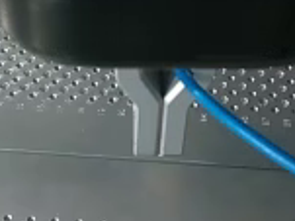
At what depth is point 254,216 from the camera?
511mm

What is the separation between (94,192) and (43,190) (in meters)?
0.044

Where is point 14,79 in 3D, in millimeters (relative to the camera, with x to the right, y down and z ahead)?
(-135, -32, 596)

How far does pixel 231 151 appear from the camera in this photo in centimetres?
55.4

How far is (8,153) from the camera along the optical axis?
21.11 inches

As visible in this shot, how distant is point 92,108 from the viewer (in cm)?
57.7

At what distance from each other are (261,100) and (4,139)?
253mm

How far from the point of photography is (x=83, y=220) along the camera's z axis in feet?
1.629

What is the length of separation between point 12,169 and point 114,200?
96mm

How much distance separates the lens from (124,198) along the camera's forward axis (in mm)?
514

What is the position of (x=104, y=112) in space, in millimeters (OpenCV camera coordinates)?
(-42, 2, 575)

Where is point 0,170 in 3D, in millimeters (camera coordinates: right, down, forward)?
(-131, 54, 523)

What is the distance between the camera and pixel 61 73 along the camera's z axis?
23.85 inches

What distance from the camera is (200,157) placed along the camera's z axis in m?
0.547

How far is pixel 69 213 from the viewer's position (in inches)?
19.65
